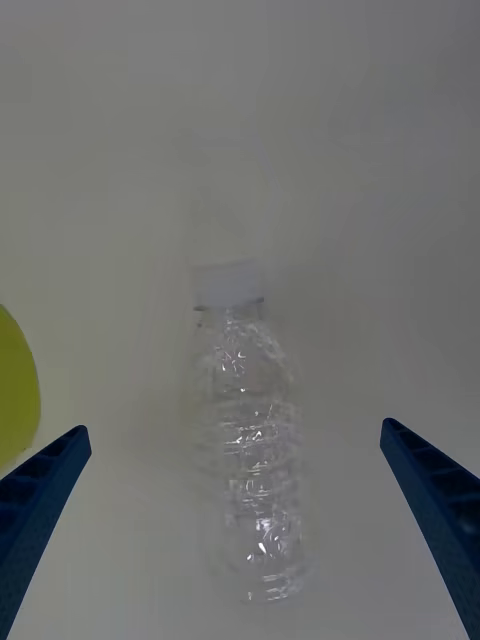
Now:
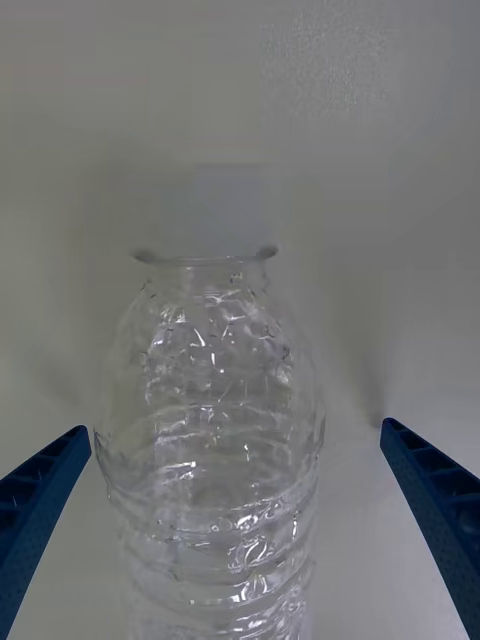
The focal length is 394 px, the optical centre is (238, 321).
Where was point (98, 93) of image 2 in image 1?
[184, 230]
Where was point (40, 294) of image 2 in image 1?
[159, 335]
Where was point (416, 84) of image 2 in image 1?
[343, 203]
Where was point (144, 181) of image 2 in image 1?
[207, 270]
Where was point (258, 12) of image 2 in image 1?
[255, 183]
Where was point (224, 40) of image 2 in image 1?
[240, 198]
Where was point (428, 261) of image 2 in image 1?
[375, 301]
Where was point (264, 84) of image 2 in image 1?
[261, 216]
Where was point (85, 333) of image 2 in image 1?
[181, 357]
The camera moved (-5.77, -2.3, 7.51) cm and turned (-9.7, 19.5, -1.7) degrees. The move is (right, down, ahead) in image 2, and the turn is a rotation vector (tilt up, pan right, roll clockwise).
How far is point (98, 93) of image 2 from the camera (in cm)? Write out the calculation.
In image 1: (184, 230)
Lens distortion: small
Without the rotation = (184, 230) rotated by (9.7, -19.5, 1.7) degrees = (30, 136)
Parallax in x = 30 - 98 = -68 px
Pixels from centre = 30 - 238 = -208 px
Depth = (focal length * move right - pixels from centre * move ahead) / parallax = (394 * (-5.77) - (-208) * 7.51) / (-68) = (-2273.38 - (-1562.08)) / (-68) = -711.3 / (-68) = 10.5 cm
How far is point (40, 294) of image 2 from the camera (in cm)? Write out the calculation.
In image 1: (159, 335)
Lens distortion: small
Without the rotation = (159, 335) rotated by (9.7, -19.5, 1.7) degrees = (1, 260)
Parallax in x = 1 - 40 = -39 px
Pixels from centre = 1 - 238 = -237 px
Depth = (focal length * move right - pixels from centre * move ahead) / parallax = (394 * (-5.77) - (-237) * 7.51) / (-39) = (-2273.38 - (-1779.87)) / (-39) = -493.51 / (-39) = 12.7 cm
